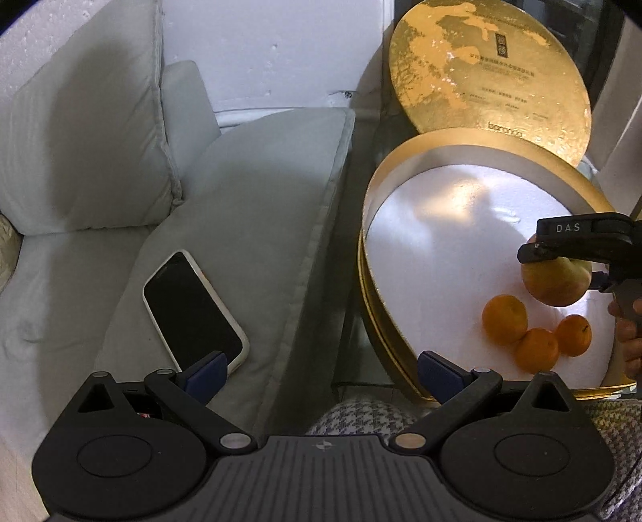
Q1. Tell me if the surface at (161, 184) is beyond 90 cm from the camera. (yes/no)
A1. No.

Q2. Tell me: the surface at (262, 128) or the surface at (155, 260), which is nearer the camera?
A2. surface at (155, 260)

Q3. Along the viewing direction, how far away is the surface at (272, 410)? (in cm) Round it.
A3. 27

